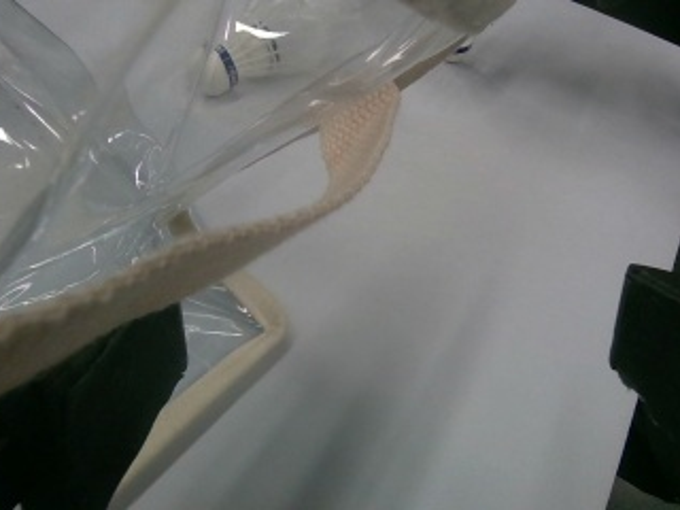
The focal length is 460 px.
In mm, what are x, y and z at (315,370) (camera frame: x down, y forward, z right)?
(44, 176, -9)

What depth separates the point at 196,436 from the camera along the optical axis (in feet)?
0.50

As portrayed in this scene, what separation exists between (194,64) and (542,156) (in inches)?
9.12

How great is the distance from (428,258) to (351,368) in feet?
0.24

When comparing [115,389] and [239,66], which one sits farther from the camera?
[239,66]

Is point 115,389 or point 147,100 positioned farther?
point 147,100

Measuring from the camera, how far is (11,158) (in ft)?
0.71

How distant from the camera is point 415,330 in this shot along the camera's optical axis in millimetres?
196

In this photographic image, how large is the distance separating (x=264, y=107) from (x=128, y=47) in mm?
97

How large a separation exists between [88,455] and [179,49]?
293mm

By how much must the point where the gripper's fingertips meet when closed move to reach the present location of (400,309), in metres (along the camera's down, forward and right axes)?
(0.016, 0.088, 0.014)

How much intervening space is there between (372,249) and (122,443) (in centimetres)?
16.3

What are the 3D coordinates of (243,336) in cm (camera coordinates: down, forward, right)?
(3.0, 17.2, -3.6)

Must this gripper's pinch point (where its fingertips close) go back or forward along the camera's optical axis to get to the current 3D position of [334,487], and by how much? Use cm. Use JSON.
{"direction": "forward", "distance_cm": 3.7}

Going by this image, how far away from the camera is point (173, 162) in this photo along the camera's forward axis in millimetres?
236

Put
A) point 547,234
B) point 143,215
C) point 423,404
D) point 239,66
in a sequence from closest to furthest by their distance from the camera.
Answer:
point 423,404
point 143,215
point 547,234
point 239,66

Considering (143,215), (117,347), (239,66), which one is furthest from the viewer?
(239,66)

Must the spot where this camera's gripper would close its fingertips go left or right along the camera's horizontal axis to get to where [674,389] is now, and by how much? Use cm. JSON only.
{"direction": "right", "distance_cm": 4.0}

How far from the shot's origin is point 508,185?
274mm

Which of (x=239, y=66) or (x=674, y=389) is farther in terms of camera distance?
(x=239, y=66)

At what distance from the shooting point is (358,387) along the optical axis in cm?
17.5

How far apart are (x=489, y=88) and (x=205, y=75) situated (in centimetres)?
20.7

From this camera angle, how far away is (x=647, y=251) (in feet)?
0.84

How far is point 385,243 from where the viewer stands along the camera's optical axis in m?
0.23

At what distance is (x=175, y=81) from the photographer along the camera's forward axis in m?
0.28

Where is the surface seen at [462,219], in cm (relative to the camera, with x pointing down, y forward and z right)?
(-1.9, 24.6, 6.6)

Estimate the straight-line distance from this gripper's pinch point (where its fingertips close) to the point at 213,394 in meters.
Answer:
0.08
